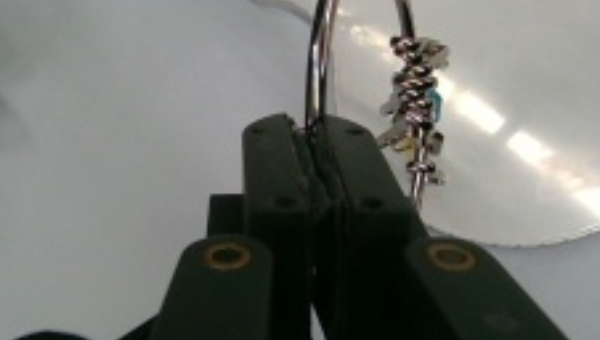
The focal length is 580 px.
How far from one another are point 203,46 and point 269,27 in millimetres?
44

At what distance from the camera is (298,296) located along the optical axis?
82 mm

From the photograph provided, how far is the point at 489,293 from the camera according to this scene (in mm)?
67

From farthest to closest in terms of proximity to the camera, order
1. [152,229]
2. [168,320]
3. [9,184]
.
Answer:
[9,184]
[152,229]
[168,320]

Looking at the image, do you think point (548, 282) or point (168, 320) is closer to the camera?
point (168, 320)

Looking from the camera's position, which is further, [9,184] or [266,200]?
[9,184]

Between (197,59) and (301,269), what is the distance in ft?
0.944

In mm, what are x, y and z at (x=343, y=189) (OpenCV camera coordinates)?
(6, 3, 86)

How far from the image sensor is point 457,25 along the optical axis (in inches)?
11.84

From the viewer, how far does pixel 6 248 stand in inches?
14.57

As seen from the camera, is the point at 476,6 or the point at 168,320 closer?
the point at 168,320

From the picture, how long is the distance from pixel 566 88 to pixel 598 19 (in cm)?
3.8

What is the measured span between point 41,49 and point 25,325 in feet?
0.605

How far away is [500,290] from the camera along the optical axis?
0.222ft

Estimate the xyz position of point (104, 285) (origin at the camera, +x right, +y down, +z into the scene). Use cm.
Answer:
(-11.9, 7.0, 34.7)

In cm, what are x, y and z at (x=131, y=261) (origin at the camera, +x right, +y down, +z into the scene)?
(-10.2, 5.5, 34.4)

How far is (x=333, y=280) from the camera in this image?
8.6cm

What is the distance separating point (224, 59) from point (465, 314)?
0.987 ft

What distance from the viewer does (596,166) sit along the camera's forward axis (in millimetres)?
274

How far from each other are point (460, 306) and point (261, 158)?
4.2 cm

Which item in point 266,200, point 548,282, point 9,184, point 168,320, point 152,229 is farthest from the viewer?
point 9,184

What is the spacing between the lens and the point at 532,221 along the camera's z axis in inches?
10.93

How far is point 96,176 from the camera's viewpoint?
35.9cm
